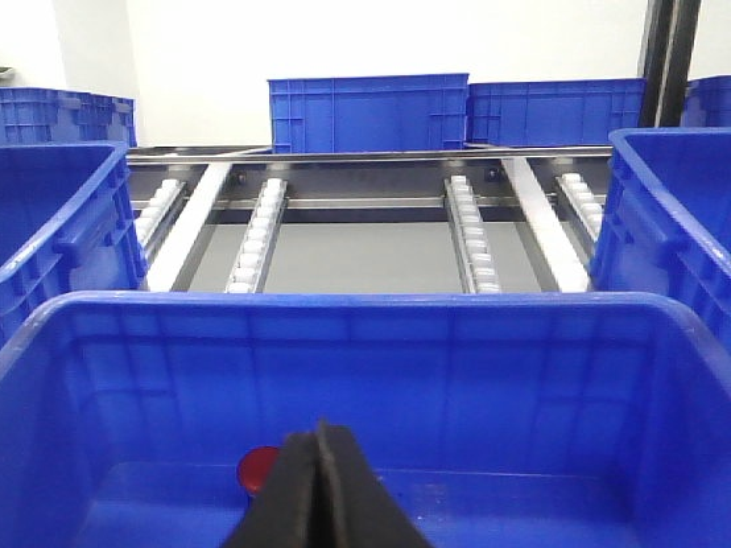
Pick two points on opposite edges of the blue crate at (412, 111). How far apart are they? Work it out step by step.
Physical size ≈ 37.7 cm
Opposite edges: (271, 116), (464, 111)
Size in the image = √((464 - 271)² + (116 - 111)²) = 193 px
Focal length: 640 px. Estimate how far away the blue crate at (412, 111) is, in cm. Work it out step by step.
Distance = focal length · physical size / size in the image = 640 · 37.7 / 193 = 125.0 cm
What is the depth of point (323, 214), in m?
1.02
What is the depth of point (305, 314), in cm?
42.8
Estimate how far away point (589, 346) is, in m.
0.43
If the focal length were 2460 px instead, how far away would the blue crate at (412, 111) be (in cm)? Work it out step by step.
Distance = focal length · physical size / size in the image = 2460 · 37.7 / 193 = 480.5 cm
